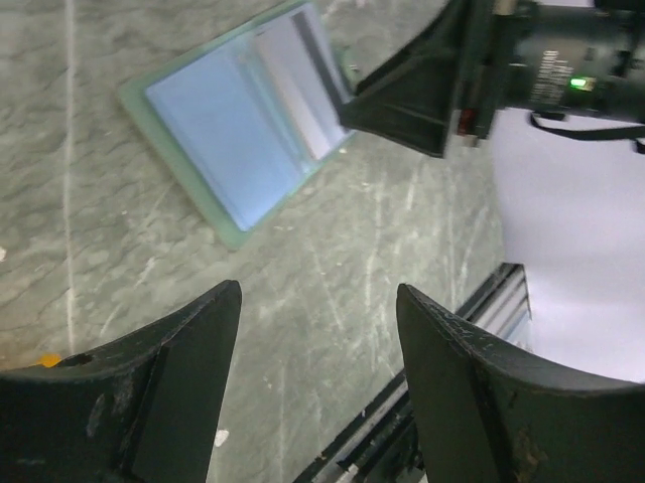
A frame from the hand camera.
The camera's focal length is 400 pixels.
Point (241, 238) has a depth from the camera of 248 millimeters.
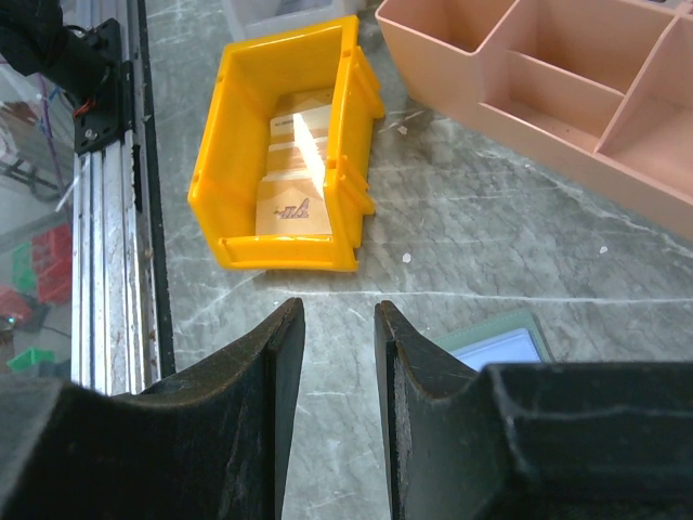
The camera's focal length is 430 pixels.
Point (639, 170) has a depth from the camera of 256 millimeters.
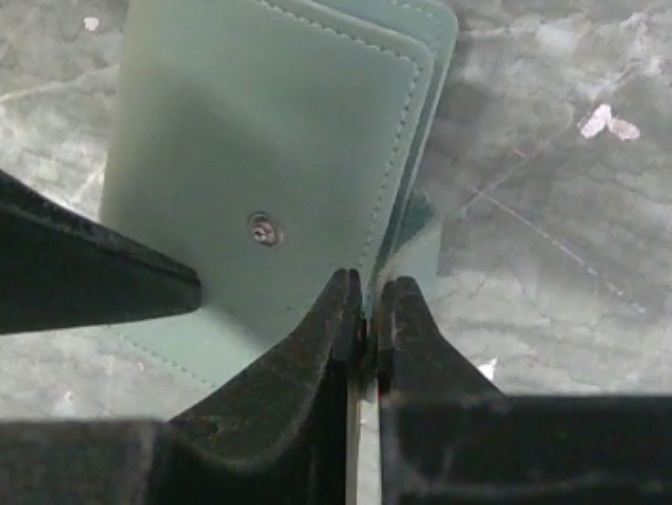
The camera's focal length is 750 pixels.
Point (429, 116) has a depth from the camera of 162 millimeters.
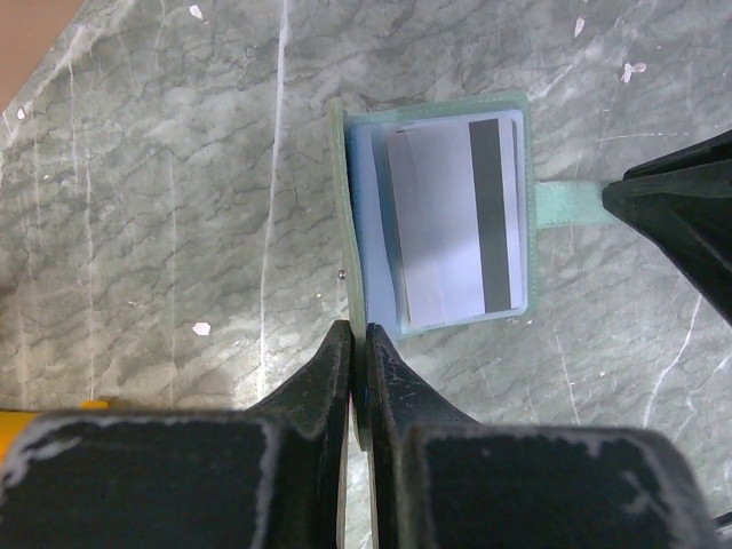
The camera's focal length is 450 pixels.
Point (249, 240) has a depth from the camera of 198 millimeters.
